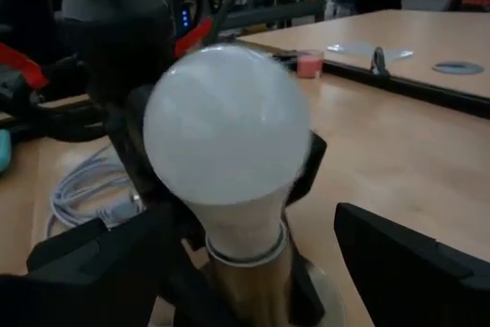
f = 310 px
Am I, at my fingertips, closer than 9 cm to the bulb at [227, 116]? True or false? True.
